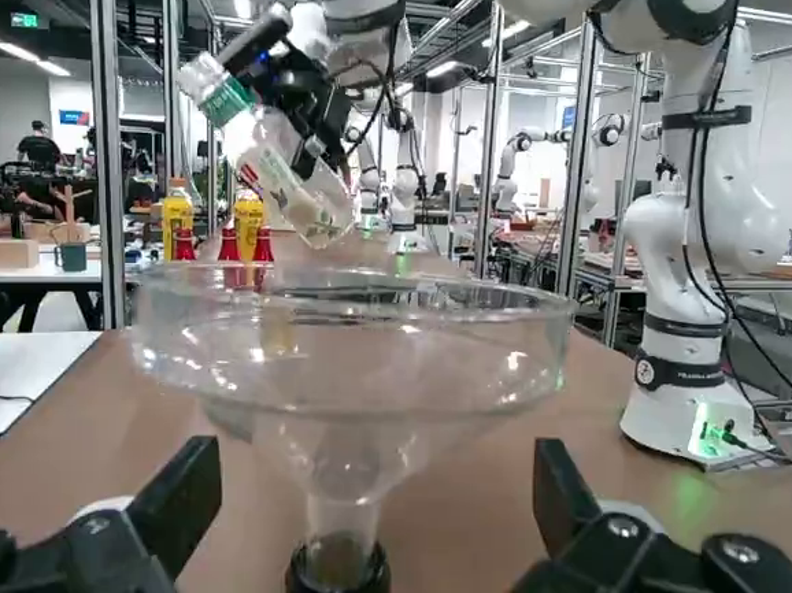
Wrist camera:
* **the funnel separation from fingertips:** 0.06 m.
